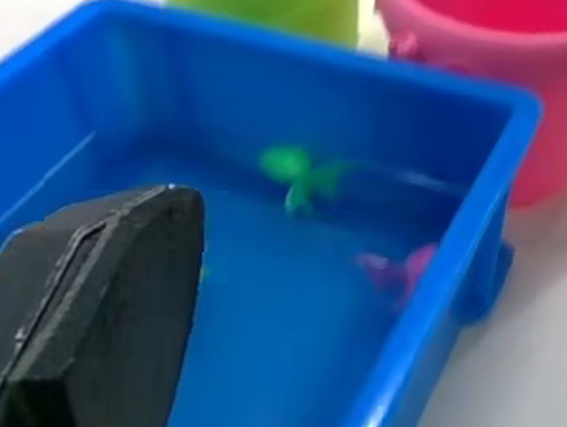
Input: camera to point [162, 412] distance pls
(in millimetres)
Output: 83 mm
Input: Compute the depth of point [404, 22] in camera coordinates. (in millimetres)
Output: 287 mm
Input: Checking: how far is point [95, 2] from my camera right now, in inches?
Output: 12.7 in
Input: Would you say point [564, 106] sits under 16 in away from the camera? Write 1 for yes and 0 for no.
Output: 1
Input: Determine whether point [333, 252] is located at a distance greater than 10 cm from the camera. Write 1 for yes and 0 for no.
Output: 1
